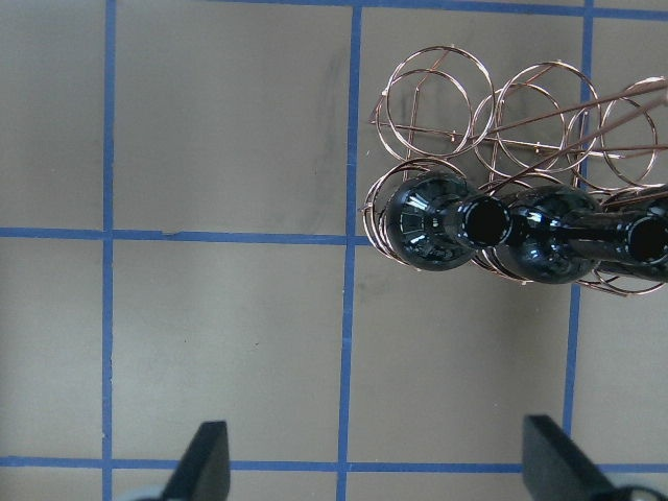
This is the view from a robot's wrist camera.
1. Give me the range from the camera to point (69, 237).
around 483 mm
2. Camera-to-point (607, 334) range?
around 504 mm
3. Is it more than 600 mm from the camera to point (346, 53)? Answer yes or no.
no
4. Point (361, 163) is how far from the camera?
around 487 mm
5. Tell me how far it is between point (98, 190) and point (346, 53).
around 282 mm
